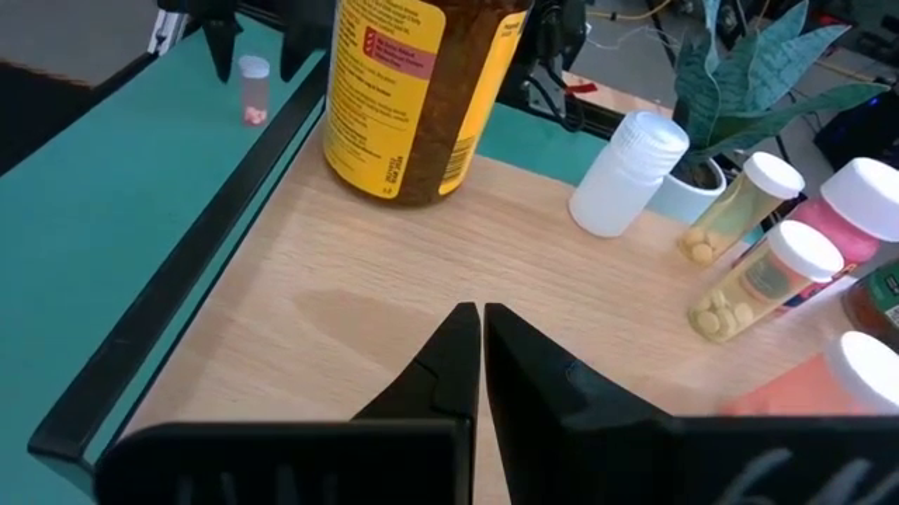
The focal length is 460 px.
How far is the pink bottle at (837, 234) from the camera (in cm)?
20.4
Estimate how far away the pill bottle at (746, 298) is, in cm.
18.7
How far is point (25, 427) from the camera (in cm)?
24.0
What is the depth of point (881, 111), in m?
2.732
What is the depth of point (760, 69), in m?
0.428
